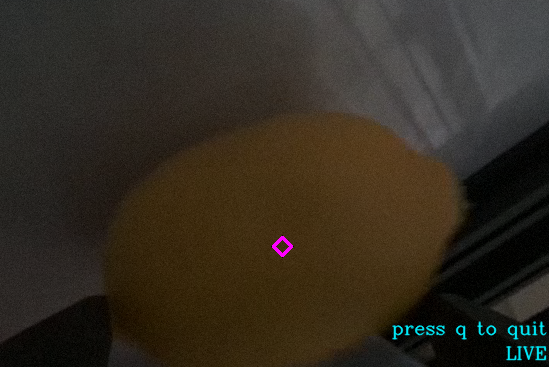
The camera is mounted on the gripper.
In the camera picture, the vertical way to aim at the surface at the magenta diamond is up.
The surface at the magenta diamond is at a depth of 10.0 cm.
